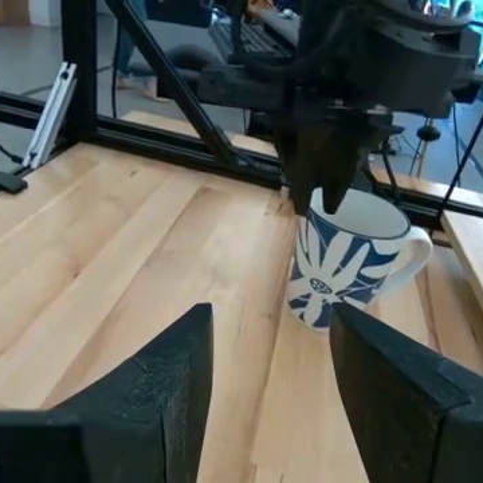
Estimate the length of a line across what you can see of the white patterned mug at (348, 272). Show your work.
True size ≈ 12.3 cm
Edge pixels: (320, 329), (384, 200)
Size in pixels = √((384 − 320)² + (329 − 200)²) = 144 px
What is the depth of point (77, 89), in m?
0.592
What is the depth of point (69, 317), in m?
0.345
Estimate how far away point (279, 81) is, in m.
0.248
